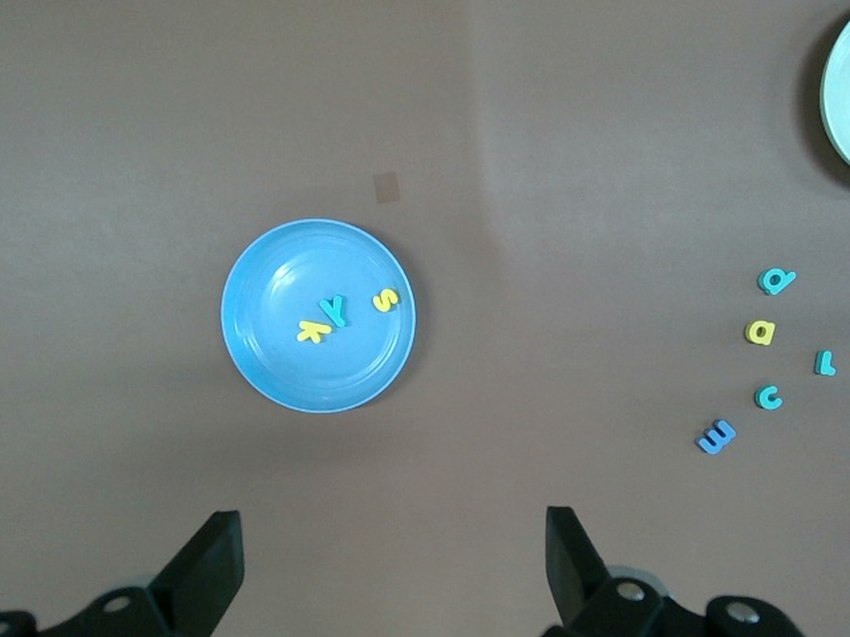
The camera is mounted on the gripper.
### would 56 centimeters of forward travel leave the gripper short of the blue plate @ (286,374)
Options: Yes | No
No

